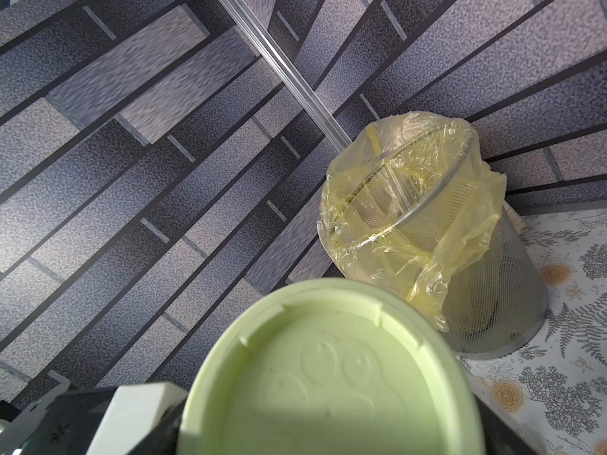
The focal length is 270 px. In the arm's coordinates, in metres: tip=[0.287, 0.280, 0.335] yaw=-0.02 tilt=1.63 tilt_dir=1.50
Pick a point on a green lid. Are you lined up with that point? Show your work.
Green lid: pixel (382, 388)
Going straight down, the gripper lands at: (327, 397)
Offset right in the picture ~ 0.022 m
Offset up in the picture ~ -0.010 m (as if seen from straight overhead; perspective puts the point's pixel above the landing spot)
Picture right, in the arm's axes = (cos(yaw), sin(yaw)) = (cos(-0.02), sin(-0.02)) = (1.000, -0.020)
Picture up, in the arm's axes = (-sin(yaw), cos(yaw)) = (0.020, 1.000)
Move = offset right * picture right + offset up * picture up = 0.022 * (1.000, -0.020) + (-0.010) * (0.020, 1.000) = (0.022, -0.010) m
Goal = tip + move = (0.287, 0.280) + (0.022, -0.010) = (0.309, 0.270) m
Length of the move = sqrt(0.022**2 + (-0.010)**2) = 0.024 m
Lined up (within 0.02 m)? 0.024 >= 0.02, so no
